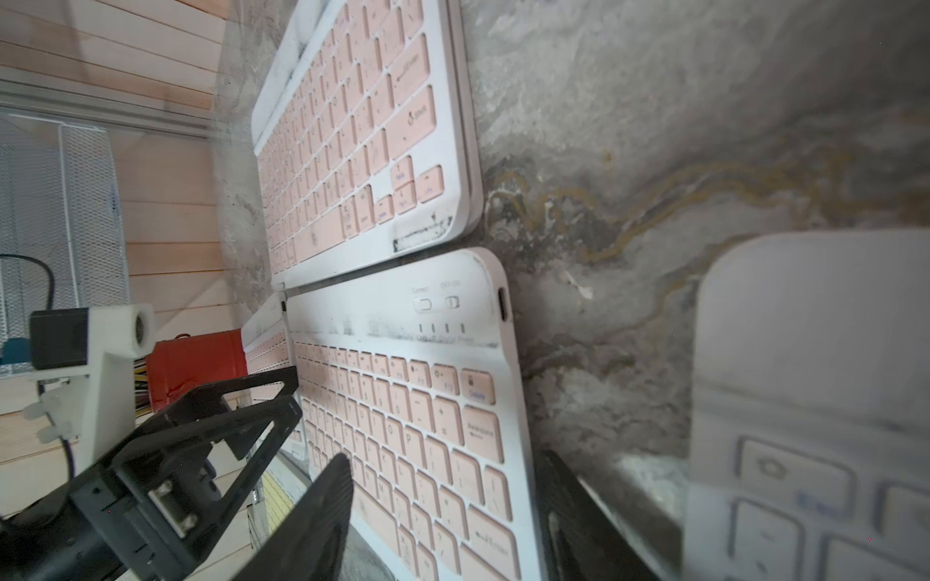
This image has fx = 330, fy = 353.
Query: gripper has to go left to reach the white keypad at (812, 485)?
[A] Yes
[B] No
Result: B
